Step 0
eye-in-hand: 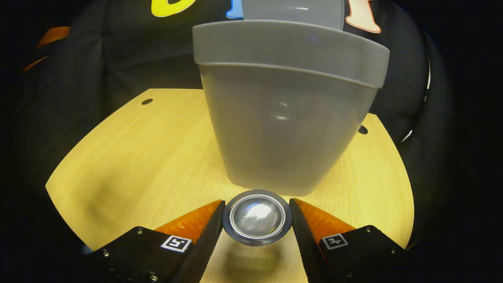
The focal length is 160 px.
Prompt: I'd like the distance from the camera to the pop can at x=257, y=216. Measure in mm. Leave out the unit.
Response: 117

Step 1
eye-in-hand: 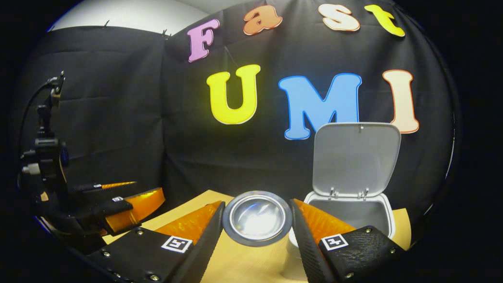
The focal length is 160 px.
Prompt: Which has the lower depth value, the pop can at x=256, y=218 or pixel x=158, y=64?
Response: pop can at x=256, y=218

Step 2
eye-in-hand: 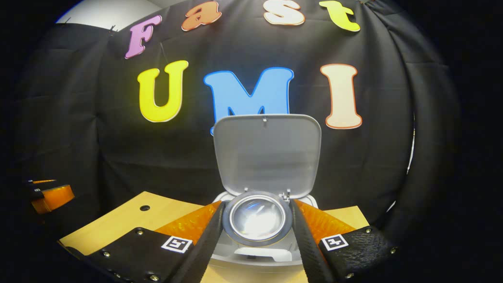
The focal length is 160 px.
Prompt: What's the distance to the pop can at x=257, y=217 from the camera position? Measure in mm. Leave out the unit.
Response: 116

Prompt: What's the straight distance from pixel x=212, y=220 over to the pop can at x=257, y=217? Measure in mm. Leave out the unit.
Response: 38

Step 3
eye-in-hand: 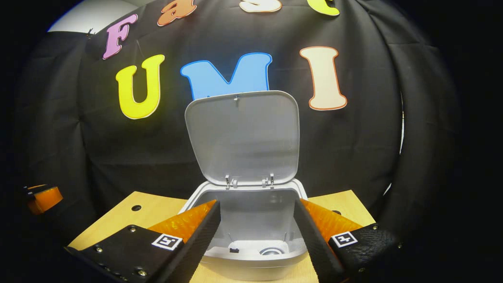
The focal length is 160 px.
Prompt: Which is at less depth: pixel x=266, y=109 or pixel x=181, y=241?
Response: pixel x=181, y=241

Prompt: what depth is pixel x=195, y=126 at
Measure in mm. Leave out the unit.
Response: 261

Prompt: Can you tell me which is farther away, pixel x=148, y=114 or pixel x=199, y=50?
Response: pixel x=148, y=114

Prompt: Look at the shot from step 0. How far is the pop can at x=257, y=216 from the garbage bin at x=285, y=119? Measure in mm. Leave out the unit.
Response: 104

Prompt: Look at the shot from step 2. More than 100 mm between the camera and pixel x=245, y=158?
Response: Yes

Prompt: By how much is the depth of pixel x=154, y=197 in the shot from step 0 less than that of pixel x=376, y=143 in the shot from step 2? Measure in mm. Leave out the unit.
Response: 257

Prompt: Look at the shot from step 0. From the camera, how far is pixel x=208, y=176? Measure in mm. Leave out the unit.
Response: 297

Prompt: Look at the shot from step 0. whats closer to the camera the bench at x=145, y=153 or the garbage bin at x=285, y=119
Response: garbage bin

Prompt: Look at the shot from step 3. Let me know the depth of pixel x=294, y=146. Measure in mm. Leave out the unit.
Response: 264

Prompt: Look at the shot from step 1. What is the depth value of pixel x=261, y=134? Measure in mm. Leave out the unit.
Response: 663

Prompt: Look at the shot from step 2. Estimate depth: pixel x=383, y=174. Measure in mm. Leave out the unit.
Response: 516

